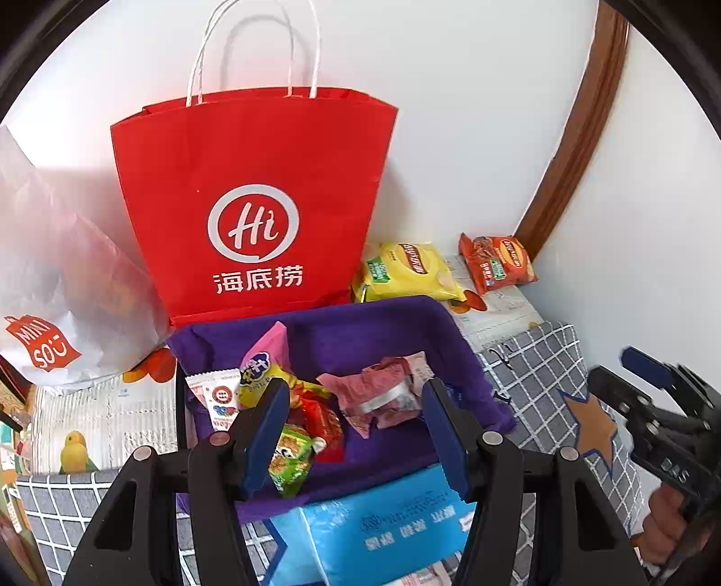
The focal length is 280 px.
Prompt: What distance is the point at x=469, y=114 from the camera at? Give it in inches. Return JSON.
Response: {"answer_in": 12.8}

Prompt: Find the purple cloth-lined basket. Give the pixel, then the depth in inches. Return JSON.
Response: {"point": [360, 328], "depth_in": 13.9}

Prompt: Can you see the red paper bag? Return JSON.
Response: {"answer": true}

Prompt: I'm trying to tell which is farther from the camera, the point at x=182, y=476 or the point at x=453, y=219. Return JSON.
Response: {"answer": "point at x=453, y=219"}

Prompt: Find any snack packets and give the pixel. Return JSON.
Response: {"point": [315, 406]}

